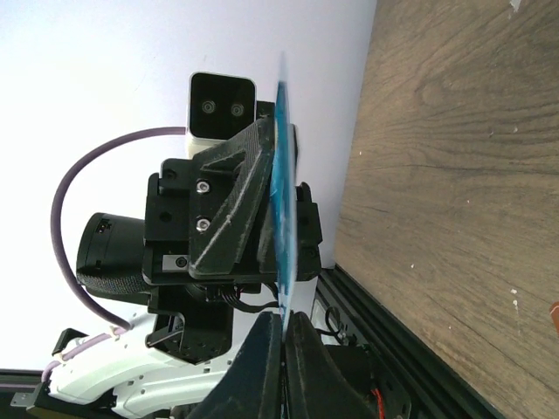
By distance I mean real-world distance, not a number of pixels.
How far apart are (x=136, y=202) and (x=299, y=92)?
0.387 metres

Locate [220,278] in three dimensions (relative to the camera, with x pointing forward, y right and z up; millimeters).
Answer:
(179, -30, -36)

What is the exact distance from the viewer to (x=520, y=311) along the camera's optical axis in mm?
249

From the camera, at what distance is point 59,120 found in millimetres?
631

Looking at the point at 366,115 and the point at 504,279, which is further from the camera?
the point at 366,115

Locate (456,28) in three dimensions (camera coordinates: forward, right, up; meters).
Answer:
(0.370, 0.196, 0.199)

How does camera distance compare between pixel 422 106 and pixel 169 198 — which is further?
pixel 422 106

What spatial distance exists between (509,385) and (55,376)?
1.462ft

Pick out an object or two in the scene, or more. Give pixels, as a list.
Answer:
- card (284,175)

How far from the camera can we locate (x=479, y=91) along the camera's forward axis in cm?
32.1

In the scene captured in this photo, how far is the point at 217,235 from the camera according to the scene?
0.151 metres

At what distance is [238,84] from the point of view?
0.216m

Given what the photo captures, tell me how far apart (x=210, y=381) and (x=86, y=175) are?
0.464 metres

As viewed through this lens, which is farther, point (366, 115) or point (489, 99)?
point (366, 115)

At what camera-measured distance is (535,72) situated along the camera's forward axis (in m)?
0.263

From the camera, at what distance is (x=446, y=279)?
0.333 metres

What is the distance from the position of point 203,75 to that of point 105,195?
0.535 metres

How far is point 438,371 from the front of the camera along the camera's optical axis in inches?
12.88
